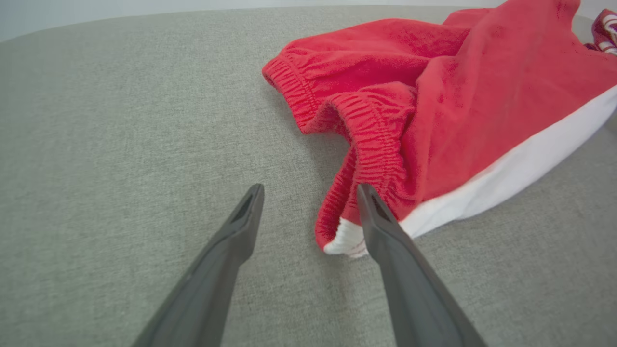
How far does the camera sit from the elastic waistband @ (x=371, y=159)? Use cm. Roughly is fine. 11 centimetres, roughly.
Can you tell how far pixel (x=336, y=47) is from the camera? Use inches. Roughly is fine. The camera is 7 inches from pixel (x=336, y=47).
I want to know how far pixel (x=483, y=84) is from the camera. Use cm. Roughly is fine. Pixel (x=483, y=84) sits about 16 centimetres away.
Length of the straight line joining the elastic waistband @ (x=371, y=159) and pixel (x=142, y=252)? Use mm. Around 120 millimetres.
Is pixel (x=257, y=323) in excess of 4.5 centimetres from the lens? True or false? True
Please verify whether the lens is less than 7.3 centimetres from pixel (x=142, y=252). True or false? False
